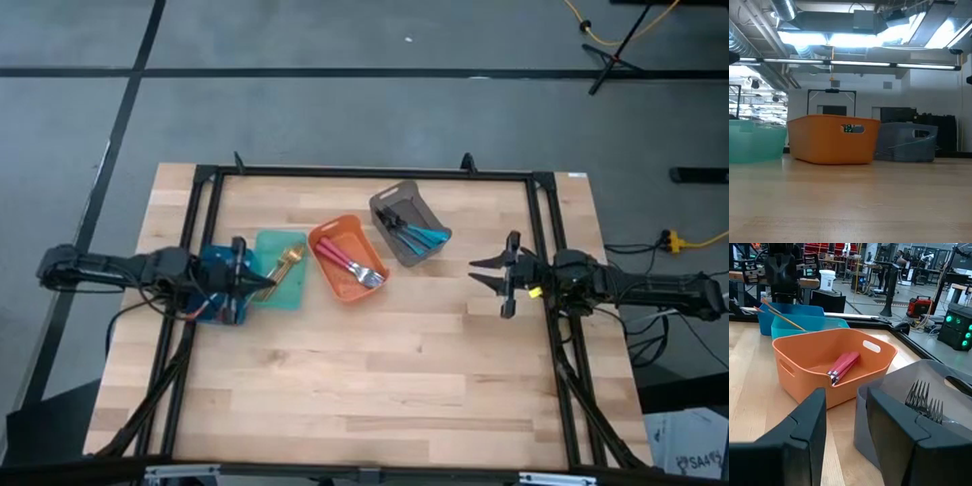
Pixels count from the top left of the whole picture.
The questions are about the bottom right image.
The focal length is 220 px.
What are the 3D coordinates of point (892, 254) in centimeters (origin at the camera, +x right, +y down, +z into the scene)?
(74.7, -199.1, 406.2)

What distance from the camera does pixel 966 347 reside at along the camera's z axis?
3480 mm

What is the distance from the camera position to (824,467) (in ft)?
0.817

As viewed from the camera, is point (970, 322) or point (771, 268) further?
point (970, 322)

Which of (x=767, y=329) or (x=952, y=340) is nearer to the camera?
(x=767, y=329)

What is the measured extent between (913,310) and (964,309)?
0.836m

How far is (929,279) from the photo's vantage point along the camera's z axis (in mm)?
4316

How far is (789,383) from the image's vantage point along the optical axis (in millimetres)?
348

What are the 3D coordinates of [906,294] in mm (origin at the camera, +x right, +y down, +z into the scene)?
(1062, -1355, 4408)

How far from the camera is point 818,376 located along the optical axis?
304mm

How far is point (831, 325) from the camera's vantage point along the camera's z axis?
0.615 m

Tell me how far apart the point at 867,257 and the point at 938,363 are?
13.977 feet

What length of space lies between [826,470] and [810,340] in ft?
0.911

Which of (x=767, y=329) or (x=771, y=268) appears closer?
(x=771, y=268)

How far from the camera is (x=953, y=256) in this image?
3.045 meters

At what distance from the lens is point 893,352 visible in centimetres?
41.7

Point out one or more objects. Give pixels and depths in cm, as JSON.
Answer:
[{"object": "grey bin", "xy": [887, 386], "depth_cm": 34.1}, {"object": "orange bin", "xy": [833, 368], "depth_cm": 43.4}]

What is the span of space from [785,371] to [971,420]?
30.3 centimetres
